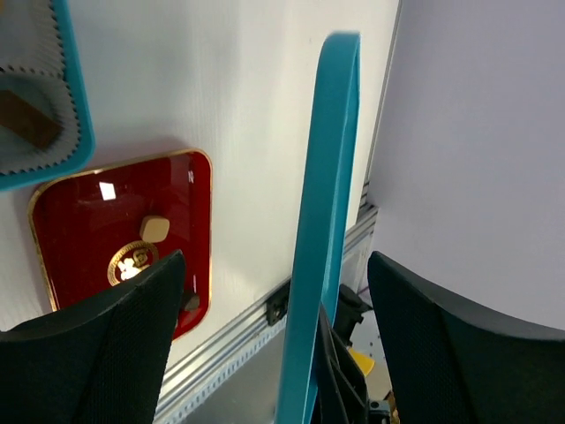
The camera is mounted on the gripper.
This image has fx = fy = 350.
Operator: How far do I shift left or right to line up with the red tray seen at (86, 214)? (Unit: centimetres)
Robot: Probably 16.3 centimetres left.
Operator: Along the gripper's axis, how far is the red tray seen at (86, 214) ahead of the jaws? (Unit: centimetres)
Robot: 10.7 centimetres in the pointing direction.
